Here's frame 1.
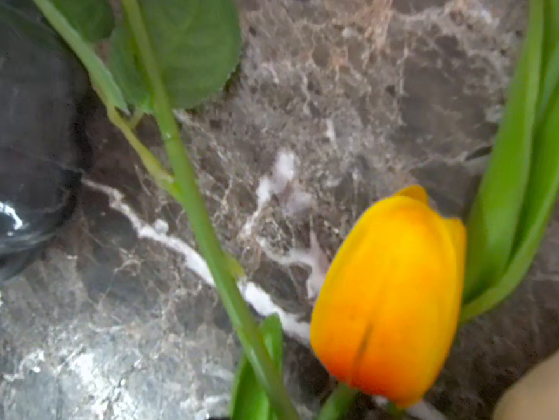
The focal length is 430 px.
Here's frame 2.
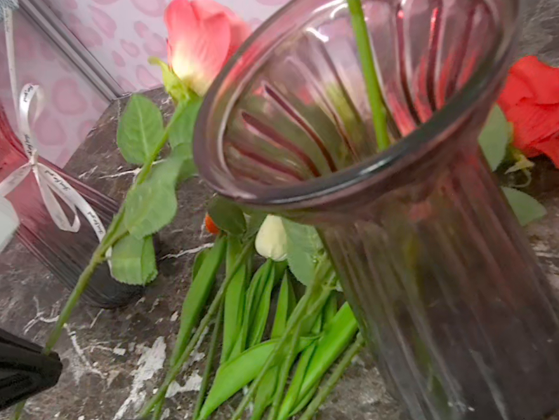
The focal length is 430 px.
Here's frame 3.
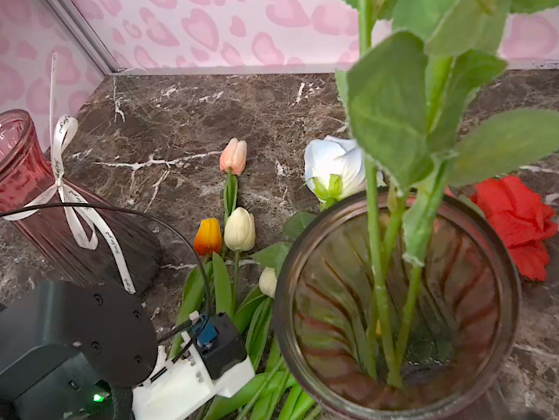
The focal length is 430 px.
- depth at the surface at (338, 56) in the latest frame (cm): 63.8
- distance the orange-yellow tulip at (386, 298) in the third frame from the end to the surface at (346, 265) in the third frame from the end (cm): 1.1
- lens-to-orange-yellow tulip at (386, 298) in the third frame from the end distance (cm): 9.2
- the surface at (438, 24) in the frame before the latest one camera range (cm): 13.3
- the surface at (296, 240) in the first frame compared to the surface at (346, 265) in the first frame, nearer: surface at (346, 265) in the first frame
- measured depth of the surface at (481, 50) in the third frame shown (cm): 12.8
